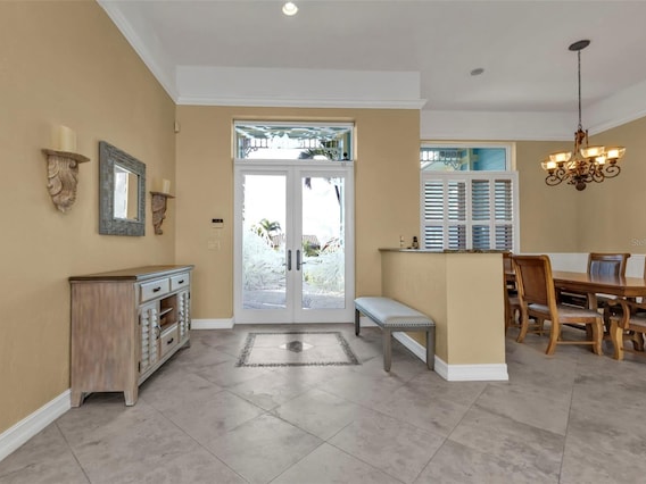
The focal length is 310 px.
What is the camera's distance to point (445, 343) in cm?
268

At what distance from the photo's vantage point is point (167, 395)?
2.24 m

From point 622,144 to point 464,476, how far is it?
6.04 m

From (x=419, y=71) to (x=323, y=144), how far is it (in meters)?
1.66

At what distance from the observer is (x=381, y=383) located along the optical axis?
2.51 m

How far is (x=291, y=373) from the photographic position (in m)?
2.69

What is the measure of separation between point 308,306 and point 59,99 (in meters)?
3.48

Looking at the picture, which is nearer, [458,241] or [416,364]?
[416,364]

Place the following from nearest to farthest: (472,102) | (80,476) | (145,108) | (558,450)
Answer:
1. (80,476)
2. (558,450)
3. (145,108)
4. (472,102)

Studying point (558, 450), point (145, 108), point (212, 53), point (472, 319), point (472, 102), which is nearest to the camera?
point (558, 450)

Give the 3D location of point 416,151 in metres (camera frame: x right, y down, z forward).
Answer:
(1.34, -1.31, 4.49)

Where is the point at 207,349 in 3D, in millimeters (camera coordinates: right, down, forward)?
(-1266, 1174, 3272)

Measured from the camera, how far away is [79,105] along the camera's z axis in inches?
84.4

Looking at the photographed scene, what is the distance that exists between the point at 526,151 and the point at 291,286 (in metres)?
4.88

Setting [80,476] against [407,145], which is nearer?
[80,476]

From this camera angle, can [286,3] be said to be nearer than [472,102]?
Yes

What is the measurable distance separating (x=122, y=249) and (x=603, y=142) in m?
7.30

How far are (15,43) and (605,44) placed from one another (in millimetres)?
5700

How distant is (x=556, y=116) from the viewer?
18.8ft

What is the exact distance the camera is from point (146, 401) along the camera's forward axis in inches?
84.6

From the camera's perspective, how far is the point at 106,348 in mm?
2058

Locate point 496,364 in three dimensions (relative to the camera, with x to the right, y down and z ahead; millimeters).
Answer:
(1464, 1038, 2669)

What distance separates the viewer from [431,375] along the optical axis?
106 inches
